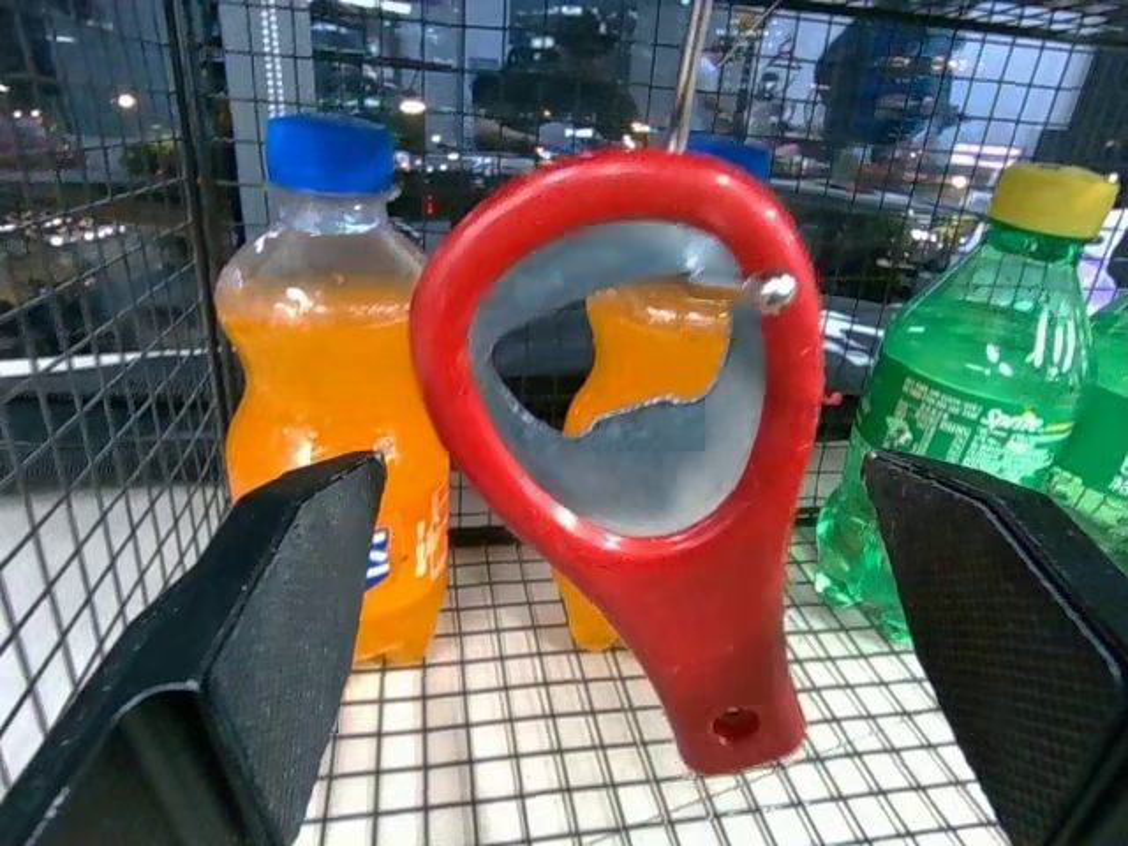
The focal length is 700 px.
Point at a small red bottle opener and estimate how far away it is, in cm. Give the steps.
Position in the image: (691, 594)
Endpoints: (455, 461), (806, 461)
Size in the image = 806 - 455 = 351 px
True size ~ 4.1 cm
Distance from the camera = focal length * true size / size in the image = 700 * 4.1 / 351 = 8.2 cm
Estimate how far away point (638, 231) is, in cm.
7.3
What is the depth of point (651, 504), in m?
0.086
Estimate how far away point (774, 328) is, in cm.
7.6
